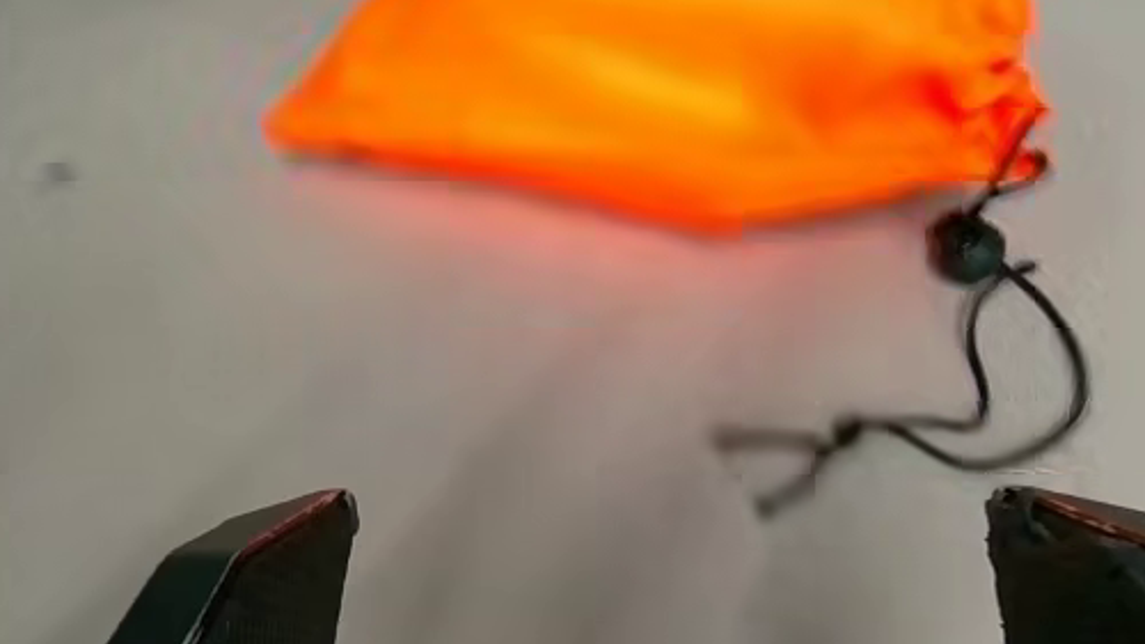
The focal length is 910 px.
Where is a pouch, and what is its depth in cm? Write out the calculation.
Location: (665, 40)
Edge pixels: (312, 60), (1024, 60)
Size in the image = 1024 − 312 = 712 px
Physical size ≈ 17.8 cm
Depth = focal length × physical size / size in the image = 910 × 17.8 / 712 = 22.8 cm
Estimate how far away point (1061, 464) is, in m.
0.199
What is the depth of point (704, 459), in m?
0.197
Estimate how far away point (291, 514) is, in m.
0.089
